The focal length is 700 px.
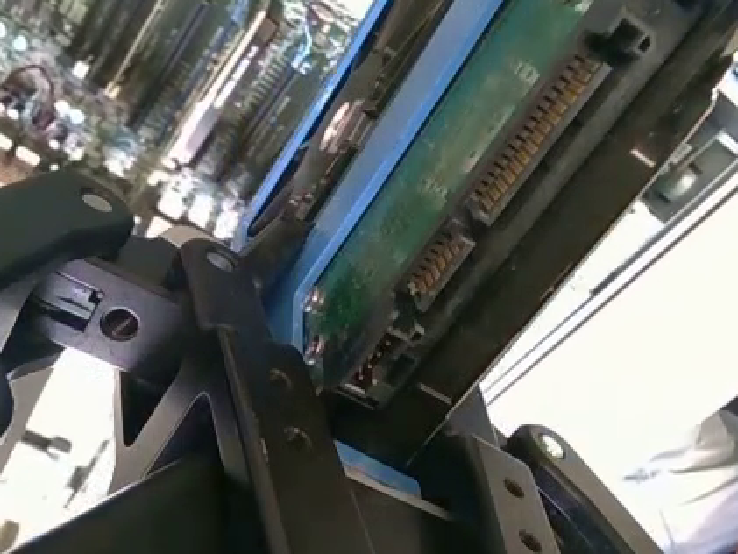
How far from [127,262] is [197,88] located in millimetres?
321

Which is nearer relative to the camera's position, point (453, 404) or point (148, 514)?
point (148, 514)

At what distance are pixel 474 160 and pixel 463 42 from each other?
2.4 cm

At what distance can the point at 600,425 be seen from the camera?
2.022 feet

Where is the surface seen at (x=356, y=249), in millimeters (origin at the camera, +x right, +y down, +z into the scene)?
(-2, -5, 123)

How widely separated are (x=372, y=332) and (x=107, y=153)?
1.202ft

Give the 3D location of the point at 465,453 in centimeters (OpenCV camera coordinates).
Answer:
(1.4, 2.6, 10.5)

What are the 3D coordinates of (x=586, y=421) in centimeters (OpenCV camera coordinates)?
(18.6, 12.5, 61.3)

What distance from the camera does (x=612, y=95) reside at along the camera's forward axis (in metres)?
0.09

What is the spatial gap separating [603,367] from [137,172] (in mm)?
393

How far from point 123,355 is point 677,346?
0.55 meters

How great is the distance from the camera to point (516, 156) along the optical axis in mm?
100

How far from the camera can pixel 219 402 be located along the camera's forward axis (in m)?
0.09

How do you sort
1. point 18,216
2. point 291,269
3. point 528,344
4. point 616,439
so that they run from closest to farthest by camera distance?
point 18,216 < point 291,269 < point 528,344 < point 616,439

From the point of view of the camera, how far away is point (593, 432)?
24.41 inches

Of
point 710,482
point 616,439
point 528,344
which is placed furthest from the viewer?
point 710,482

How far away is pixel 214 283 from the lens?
10.8 cm

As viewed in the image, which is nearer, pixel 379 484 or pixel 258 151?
pixel 379 484

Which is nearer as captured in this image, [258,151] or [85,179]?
[85,179]

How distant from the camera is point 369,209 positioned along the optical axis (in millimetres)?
125

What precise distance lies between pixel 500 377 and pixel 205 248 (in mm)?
253

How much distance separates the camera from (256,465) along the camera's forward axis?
0.246 feet

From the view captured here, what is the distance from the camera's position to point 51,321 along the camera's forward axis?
0.333 feet
